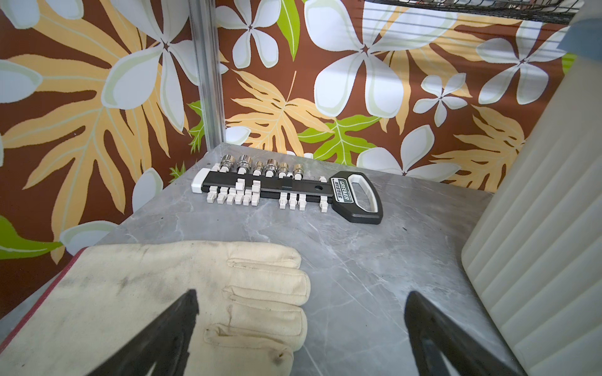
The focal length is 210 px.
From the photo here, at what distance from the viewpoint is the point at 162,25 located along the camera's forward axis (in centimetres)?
34.5

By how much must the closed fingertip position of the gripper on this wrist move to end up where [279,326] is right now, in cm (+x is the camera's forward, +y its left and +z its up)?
(9.7, 1.8, -6.9)

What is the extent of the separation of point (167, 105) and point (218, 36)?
179 millimetres

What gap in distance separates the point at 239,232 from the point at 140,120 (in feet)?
0.772

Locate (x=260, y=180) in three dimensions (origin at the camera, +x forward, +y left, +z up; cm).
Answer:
(37.1, 7.0, 0.9)

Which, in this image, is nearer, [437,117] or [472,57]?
[472,57]

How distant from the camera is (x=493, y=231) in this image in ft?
0.768

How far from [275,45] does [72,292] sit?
459 mm

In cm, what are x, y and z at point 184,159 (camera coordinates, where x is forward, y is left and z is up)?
(45.8, 25.0, 5.4)

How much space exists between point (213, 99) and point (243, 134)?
3.97 inches

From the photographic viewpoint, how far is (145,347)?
6.5 cm

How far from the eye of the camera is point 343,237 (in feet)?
1.012

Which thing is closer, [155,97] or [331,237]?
[331,237]

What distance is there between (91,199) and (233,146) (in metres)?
0.278

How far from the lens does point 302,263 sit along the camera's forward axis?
0.264 metres

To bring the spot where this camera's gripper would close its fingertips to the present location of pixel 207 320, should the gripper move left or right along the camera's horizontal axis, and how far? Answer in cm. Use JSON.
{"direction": "left", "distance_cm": 8.2}

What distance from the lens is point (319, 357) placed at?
18.8 cm

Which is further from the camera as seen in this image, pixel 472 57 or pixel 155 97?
pixel 472 57

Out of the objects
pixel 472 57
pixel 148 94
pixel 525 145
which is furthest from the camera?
pixel 472 57

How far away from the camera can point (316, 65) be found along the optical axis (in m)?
0.433

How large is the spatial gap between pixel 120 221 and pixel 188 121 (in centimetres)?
22.0

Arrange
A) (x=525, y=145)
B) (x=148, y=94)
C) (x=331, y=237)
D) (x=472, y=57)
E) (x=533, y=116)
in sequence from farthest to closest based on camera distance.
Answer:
(x=533, y=116), (x=472, y=57), (x=148, y=94), (x=331, y=237), (x=525, y=145)

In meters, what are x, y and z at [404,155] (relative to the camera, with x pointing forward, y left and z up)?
(0.491, -0.245, 0.066)

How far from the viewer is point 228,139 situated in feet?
1.823

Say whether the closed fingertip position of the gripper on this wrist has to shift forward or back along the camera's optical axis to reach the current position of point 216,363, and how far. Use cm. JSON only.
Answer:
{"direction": "forward", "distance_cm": 7.0}

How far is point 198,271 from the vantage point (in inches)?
8.71

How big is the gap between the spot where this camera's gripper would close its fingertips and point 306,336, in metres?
0.124
